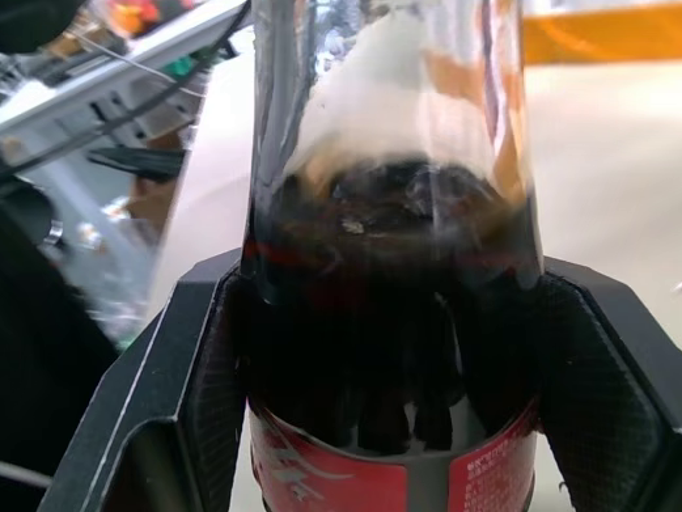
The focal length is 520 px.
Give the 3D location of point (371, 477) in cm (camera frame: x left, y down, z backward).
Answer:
(-0.4, 2.9, -7.0)

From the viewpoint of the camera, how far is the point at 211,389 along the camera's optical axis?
66 mm

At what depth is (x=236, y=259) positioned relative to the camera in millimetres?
81

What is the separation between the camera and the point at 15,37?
271mm

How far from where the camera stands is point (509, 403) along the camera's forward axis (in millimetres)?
72

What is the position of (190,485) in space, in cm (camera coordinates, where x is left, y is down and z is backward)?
(1.8, 2.7, -6.2)

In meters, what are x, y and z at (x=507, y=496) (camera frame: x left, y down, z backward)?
(-0.024, 0.035, -0.079)

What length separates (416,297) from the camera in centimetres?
6.6

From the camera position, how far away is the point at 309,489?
0.243 feet

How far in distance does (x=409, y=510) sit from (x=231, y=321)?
3.5 cm

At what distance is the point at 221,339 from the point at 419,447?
0.097 ft

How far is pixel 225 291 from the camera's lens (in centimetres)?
7.4

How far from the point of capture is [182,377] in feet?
0.200

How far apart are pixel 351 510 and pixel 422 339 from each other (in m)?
0.027

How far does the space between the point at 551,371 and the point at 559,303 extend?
0.033 feet

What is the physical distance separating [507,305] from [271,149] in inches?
1.47

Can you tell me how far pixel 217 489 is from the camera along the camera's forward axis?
2.75 inches
